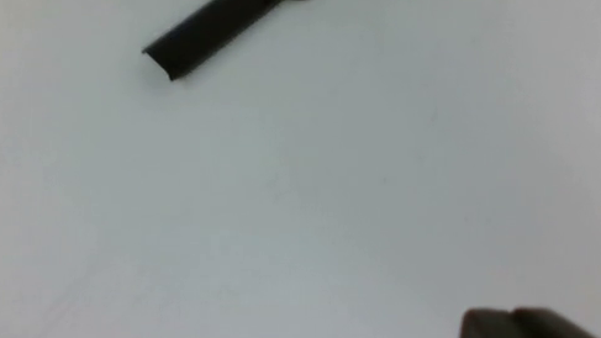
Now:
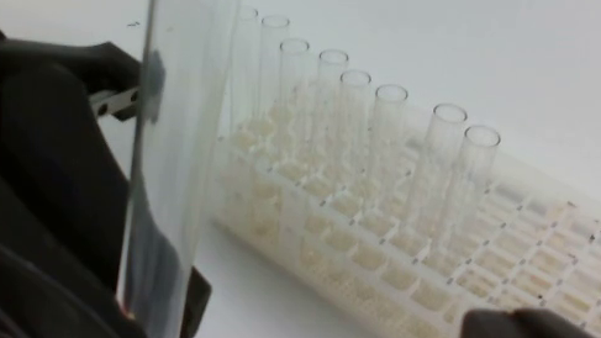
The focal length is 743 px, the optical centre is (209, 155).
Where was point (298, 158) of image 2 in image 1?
out of view
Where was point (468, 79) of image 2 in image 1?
out of view
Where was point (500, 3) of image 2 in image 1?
out of view
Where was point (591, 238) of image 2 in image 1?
out of view
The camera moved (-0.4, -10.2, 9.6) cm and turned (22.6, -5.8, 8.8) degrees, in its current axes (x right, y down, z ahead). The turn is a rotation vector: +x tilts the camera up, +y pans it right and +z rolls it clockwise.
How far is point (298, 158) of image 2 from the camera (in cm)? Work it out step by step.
In image 1: out of view, so can't triangulate
Estimated depth ≈ 42.9 cm
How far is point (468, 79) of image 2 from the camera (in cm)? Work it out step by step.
In image 1: out of view, so can't triangulate
Estimated depth ≈ 54.4 cm
